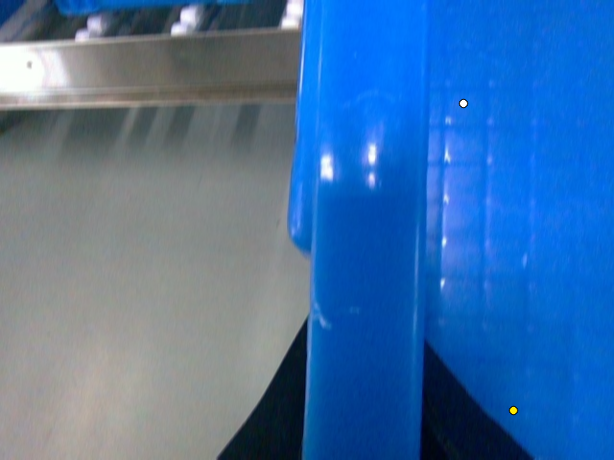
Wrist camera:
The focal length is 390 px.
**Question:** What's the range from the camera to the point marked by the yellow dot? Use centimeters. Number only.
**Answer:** 18.5

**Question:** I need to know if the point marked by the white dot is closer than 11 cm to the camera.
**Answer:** no

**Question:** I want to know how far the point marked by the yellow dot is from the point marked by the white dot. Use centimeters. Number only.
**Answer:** 15.9

